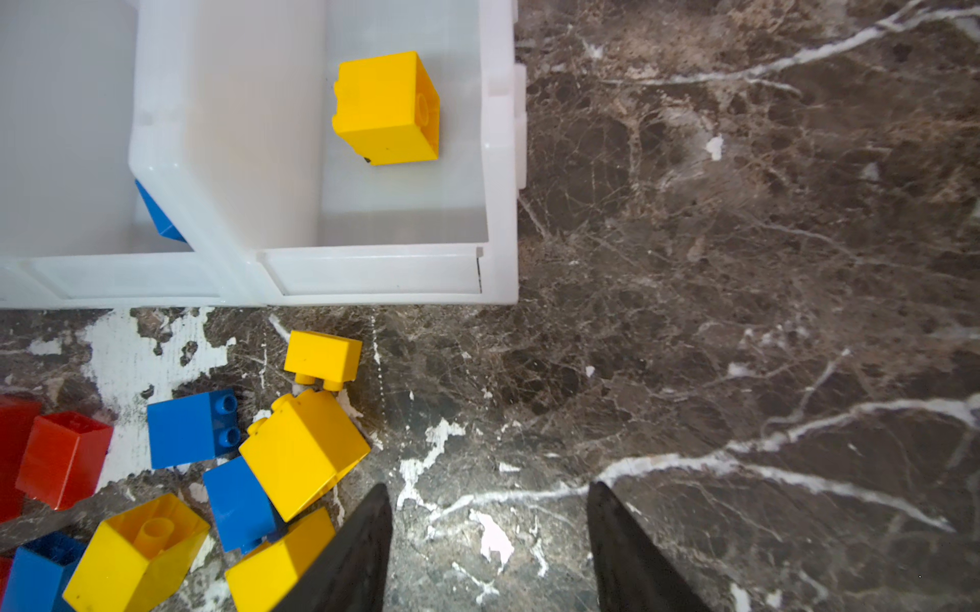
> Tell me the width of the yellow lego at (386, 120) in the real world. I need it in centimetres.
5.0 centimetres
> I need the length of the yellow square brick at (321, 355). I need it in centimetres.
3.5 centimetres
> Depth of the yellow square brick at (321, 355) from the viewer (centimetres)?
17.1 centimetres
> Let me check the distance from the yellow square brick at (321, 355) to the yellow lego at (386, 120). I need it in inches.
4.3 inches
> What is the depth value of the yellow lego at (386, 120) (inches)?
6.0 inches
